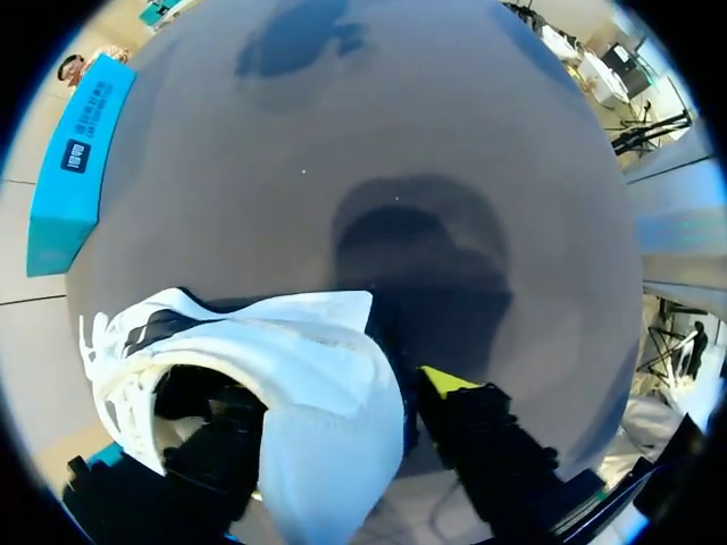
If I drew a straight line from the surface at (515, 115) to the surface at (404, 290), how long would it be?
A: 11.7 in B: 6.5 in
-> B
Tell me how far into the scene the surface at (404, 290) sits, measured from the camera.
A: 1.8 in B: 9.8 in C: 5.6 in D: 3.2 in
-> C
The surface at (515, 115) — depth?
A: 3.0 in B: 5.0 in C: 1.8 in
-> B
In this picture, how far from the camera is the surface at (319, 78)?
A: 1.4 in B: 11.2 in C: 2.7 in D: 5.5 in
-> D
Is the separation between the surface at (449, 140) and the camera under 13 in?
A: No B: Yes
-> B
